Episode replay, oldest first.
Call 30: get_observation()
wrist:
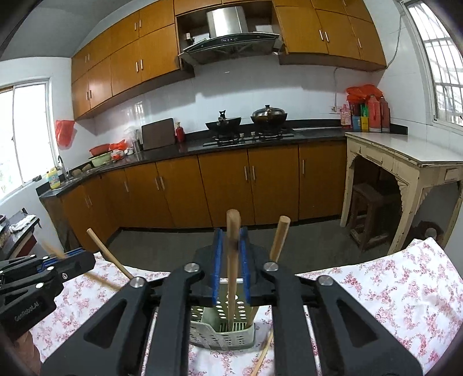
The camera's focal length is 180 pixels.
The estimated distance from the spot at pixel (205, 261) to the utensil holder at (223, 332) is 0.18 meters.
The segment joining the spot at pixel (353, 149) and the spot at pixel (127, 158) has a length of 2.08 meters.
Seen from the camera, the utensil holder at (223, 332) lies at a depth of 0.18 meters.
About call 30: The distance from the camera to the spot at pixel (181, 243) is 1.52 meters.
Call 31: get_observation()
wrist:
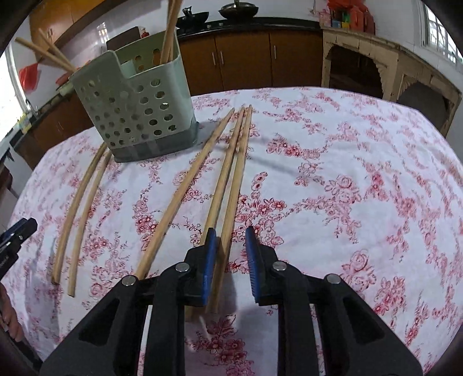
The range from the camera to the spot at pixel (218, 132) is 0.22 meters.
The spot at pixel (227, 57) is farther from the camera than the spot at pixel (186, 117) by 0.84 meters.
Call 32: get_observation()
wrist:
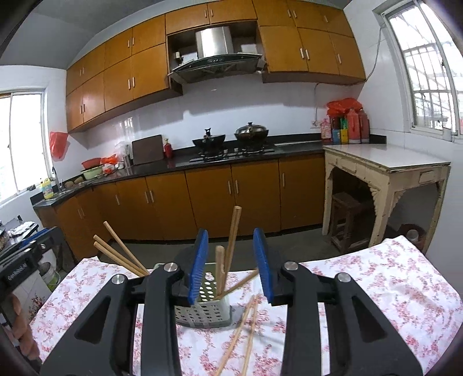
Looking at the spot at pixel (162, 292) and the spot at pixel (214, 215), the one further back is the spot at pixel (214, 215).
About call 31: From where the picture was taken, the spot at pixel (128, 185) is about 0.19 meters away.
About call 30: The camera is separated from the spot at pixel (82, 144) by 1.74 meters.
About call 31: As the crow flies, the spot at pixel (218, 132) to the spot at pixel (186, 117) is 0.05 meters.
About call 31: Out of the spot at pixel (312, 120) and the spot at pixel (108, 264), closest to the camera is the spot at pixel (108, 264).
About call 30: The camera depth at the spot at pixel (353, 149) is 1.03 meters.
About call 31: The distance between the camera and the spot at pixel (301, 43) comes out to 0.90 meters.
